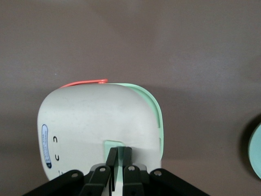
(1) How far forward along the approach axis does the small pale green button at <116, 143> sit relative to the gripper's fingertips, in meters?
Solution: 0.007 meters along the approach axis.
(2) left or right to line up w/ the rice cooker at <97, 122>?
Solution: Left.
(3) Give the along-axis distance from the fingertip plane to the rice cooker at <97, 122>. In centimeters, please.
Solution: It's 1.4 centimeters.
